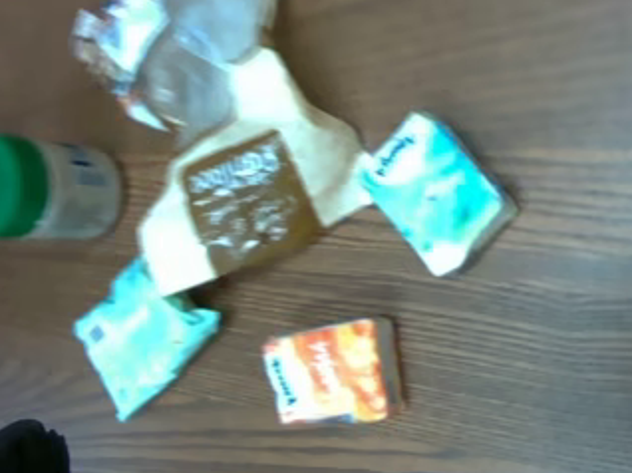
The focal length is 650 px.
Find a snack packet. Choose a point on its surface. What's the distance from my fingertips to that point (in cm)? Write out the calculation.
Where the fingertips would meet: at (394, 458), depth ≈ 9.5 cm
Snack packet: at (448, 207), depth ≈ 32.4 cm
Forward = object depth − fingertip depth = 32.4 − 9.5 = 22.9 cm
Right of the fingertips ≈ 2.6 cm
Down from the fingertips ≈ -4.2 cm
Straight-line distance = √(forward² + right² + down²) = √(22.9² + 2.6² + (-4.2)²) = 23.4 cm
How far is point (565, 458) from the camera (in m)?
0.322
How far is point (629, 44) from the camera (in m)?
0.314
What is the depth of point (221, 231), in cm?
36.2
